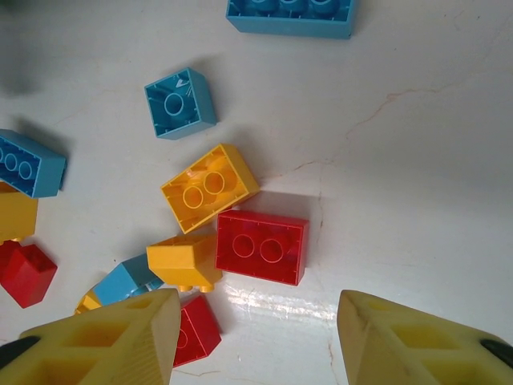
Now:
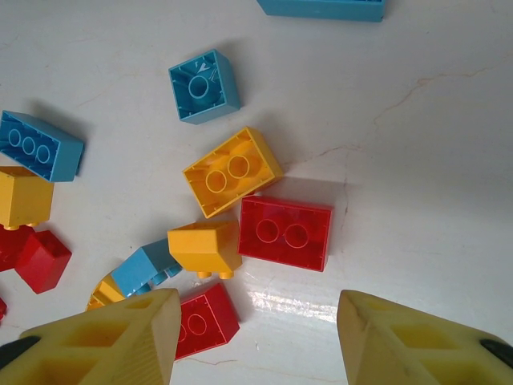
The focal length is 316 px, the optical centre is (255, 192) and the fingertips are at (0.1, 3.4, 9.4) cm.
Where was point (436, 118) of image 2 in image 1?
[406, 132]
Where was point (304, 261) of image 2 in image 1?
[279, 275]
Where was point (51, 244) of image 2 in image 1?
[36, 258]
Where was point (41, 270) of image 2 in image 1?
[26, 285]
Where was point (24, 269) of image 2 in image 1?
[10, 284]
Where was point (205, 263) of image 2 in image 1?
[184, 278]
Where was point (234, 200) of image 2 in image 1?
[211, 216]
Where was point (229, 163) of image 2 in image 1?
[205, 179]
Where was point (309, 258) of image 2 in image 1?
[283, 273]
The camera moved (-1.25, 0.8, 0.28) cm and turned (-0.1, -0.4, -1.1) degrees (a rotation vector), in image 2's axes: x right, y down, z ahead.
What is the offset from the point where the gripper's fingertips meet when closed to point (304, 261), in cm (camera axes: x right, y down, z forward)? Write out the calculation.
In image 1: (279, 275)
Lens distortion: small
Without the rotation = (279, 275) rotated by (0.1, 0.4, 1.1) degrees = (280, 275)
Disparity in x = 280 - 304 = -24 px
Pixels from centre = 280 - 255 = 25 px
Depth = (focal length × move right - pixels from centre × move ahead) / disparity = (316 × (-1.25) - 25 × 0.28) / (-24) = (-395 - 7) / (-24) = -402 / (-24) = 16.8 cm
Right of the camera = (x - centre x) × depth / focal length = (304 - 255) × 16.8 / 316 = 2.6 cm
Down from the camera = (y - centre y) × depth / focal length = (261 - 192) × 16.8 / 316 = 3.7 cm
Offset = (right, down, depth) - fingertips = (2.6, 3.7, 16.8) - (0.1, 3.4, 9.4) = (2.5, 0.3, 7.4) cm
Would closing now pinch that exact spot? no
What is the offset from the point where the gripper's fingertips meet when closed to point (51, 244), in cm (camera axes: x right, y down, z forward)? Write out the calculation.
In image 1: (36, 258)
Lens distortion: small
Without the rotation = (36, 258) rotated by (0.1, 0.4, 1.1) degrees = (38, 253)
Disparity in x = 38 - 51 = -13 px
Pixels from centre = 38 - 255 = -217 px
Depth = (focal length × move right - pixels from centre × move ahead) / disparity = (316 × (-1.25) - (-217) × 0.28) / (-13) = (-395 - (-60.76)) / (-13) = -334.24 / (-13) = 25.7 cm
Right of the camera = (x - centre x) × depth / focal length = (51 - 255) × 25.7 / 316 = -16.6 cm
Down from the camera = (y - centre y) × depth / focal length = (244 - 192) × 25.7 / 316 = 4.2 cm
Offset = (right, down, depth) - fingertips = (-16.6, 4.2, 25.7) - (0.1, 3.4, 9.4) = (-16.7, 0.8, 16.3) cm
Would closing now pinch that exact spot? no
